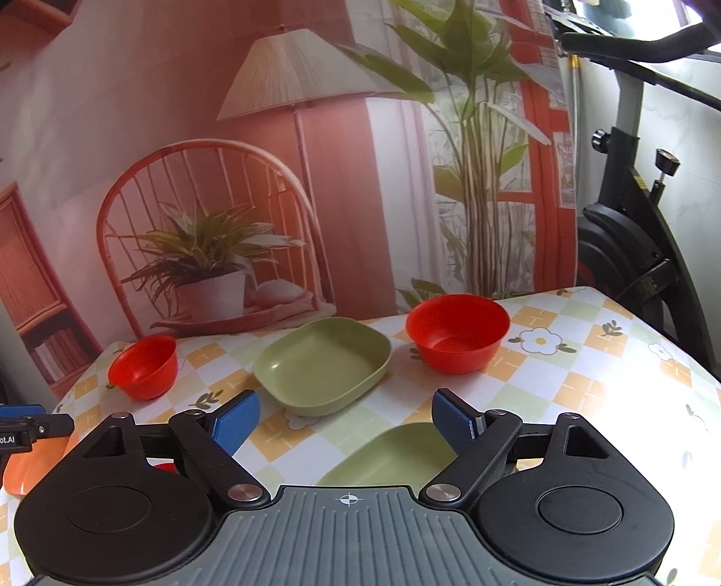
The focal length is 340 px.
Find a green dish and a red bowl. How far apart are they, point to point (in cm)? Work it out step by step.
Green dish: at (331, 361), depth ≈ 41.4 cm
Red bowl: at (456, 332), depth ≈ 40.3 cm
Difference across the image ≈ 15.9 cm
Depth difference = 41.4 − 40.3 = 1.1 cm
Straight-line distance = √(difference across the image² + depth difference²) = √(15.9² + 1.1²) = 15.9 cm
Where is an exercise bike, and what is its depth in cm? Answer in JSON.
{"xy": [629, 255], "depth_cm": 48.9}
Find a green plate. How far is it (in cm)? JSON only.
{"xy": [409, 454], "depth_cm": 25.9}
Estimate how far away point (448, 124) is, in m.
0.47
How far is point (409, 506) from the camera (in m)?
0.05
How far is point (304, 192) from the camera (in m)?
0.51
